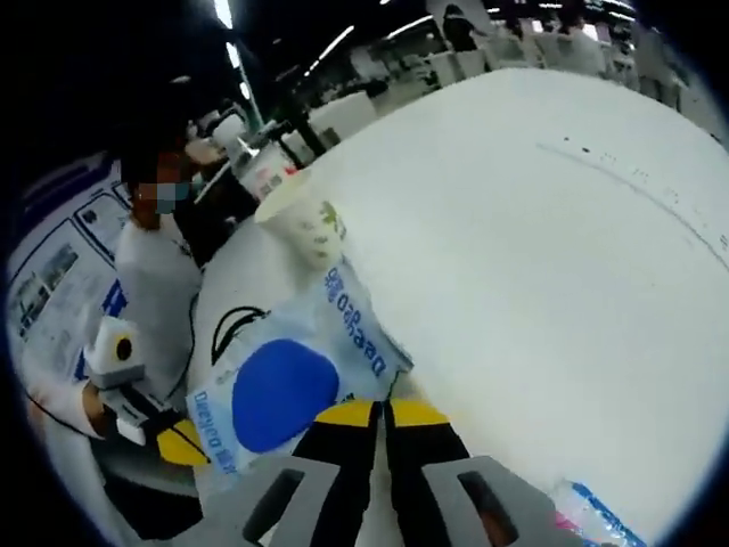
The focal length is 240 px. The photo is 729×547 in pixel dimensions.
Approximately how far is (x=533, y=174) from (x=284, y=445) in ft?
1.029

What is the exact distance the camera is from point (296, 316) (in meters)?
0.175

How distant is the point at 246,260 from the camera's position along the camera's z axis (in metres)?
0.377

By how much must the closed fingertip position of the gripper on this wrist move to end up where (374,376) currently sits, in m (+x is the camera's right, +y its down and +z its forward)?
(-0.012, -0.002, 0.004)

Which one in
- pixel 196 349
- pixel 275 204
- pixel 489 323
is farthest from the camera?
pixel 196 349

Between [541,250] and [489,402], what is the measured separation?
10.9 cm

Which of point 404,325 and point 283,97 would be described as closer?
point 404,325

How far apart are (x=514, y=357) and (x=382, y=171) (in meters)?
0.293

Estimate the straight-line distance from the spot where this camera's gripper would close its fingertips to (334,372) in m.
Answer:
0.043

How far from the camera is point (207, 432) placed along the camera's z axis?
142 millimetres

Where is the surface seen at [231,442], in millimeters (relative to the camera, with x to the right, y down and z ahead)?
(-119, 132, 141)

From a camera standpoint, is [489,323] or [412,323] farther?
[412,323]

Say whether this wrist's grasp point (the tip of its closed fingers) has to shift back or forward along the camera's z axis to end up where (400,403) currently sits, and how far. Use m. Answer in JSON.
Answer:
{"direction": "back", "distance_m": 0.034}

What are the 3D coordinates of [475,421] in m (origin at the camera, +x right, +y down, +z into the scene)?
(0.053, 0.072, 0.105)

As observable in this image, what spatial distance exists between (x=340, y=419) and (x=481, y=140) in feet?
1.098

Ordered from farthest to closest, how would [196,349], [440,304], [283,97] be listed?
[283,97], [196,349], [440,304]

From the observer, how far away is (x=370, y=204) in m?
0.273

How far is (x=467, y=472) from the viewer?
4.9 cm

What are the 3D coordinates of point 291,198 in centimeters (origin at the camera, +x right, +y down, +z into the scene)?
(-6.9, -7.0, 18.0)

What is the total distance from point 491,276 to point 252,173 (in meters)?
0.239

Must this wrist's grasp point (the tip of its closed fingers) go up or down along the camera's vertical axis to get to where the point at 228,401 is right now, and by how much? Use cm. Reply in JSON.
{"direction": "down", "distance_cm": 4.9}

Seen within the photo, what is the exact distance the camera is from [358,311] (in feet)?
0.477

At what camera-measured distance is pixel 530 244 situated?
0.480ft

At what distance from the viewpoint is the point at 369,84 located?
3379 millimetres

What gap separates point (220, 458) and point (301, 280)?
0.653ft

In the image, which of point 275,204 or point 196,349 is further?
point 196,349

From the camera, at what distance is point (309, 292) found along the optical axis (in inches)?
7.33
